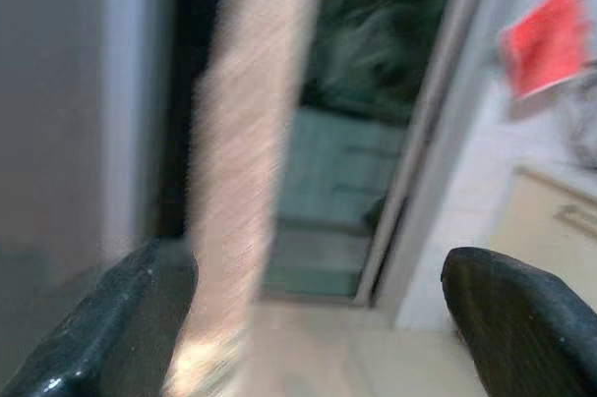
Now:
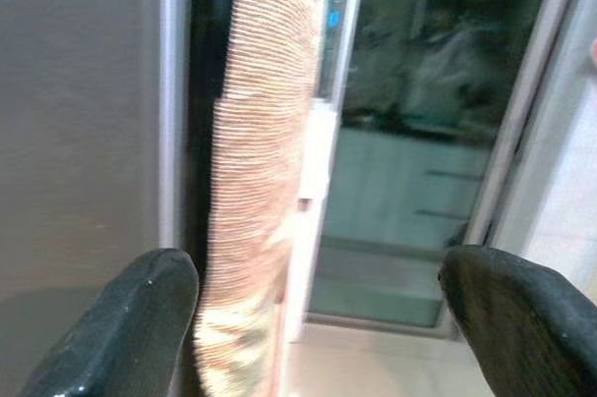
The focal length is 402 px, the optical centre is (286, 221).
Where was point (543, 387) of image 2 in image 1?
on the gripper
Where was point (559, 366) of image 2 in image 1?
on the gripper
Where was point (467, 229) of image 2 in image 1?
[384, 204]
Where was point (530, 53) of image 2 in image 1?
[442, 36]
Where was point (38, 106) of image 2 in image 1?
out of view
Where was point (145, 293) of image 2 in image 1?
on the gripper
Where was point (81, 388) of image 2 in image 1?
on the gripper
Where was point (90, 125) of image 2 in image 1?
out of view
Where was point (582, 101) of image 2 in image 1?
[485, 86]
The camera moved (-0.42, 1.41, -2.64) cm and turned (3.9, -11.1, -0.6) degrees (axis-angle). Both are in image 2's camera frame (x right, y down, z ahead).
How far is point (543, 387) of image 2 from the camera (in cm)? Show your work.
Same point in image 1: it moves with the camera, so can't triangulate
Depth ≈ 6.4 cm
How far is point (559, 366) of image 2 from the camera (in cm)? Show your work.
Same point in image 1: it moves with the camera, so can't triangulate
Depth ≈ 6.1 cm
